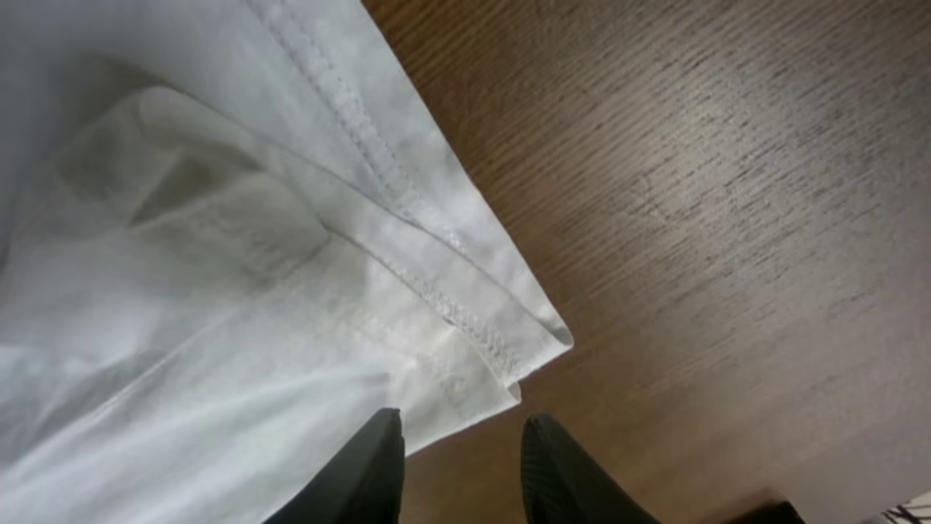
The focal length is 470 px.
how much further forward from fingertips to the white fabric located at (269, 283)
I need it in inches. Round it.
2
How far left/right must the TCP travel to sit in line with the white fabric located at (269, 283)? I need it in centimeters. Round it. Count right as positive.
-5
